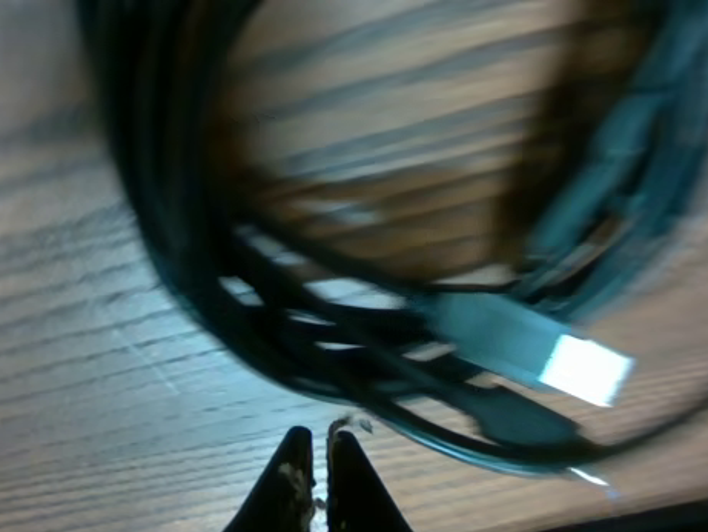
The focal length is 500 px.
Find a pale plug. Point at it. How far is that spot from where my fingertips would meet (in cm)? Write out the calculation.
Where the fingertips would meet: pixel (322, 454), depth ≈ 9.5 cm
Pale plug: pixel (584, 369), depth ≈ 10.9 cm
Ahead = object depth − fingertip depth = 10.9 − 9.5 = 1.4 cm
Right of the fingertips ≈ 5.7 cm
Down from the fingertips ≈ -1.3 cm
Straight-line distance = √(ahead² + right² + down²) = √(1.4² + 5.7² + (-1.3)²) = 6.0 cm
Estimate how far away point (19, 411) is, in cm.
13.4
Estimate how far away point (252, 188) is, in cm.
11.2
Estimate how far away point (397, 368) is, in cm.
12.4
